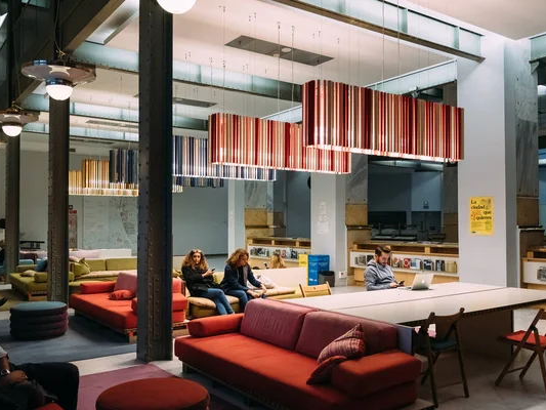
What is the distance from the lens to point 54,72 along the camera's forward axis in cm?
574

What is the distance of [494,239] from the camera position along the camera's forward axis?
32.4ft

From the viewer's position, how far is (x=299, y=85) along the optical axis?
44.7 feet

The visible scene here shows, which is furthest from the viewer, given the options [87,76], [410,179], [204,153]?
[410,179]

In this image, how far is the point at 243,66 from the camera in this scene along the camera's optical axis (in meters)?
11.5

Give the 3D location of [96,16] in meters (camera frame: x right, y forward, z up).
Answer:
(-2.42, 7.27, 2.58)

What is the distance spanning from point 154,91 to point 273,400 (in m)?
4.04

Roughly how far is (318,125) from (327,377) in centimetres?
295

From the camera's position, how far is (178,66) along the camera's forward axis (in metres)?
11.5

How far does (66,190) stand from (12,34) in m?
4.27

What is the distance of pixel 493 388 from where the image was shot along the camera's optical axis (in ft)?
17.5

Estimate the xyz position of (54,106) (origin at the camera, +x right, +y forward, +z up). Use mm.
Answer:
(-4195, 10159, 1901)

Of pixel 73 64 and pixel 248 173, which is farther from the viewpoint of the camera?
pixel 248 173

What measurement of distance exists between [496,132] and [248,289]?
17.8 feet

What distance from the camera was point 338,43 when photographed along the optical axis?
993cm

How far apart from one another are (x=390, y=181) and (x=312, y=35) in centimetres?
1721

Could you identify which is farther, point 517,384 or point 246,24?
point 246,24

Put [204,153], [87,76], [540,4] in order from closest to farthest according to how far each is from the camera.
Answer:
[87,76] → [540,4] → [204,153]

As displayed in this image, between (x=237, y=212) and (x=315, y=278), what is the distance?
5.45 metres

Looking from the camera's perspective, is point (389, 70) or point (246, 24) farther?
point (389, 70)

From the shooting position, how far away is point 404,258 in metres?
12.7

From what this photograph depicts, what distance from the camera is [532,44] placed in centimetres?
1012

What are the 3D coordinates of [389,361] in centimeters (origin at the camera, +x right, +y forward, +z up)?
(93, 423, -125)
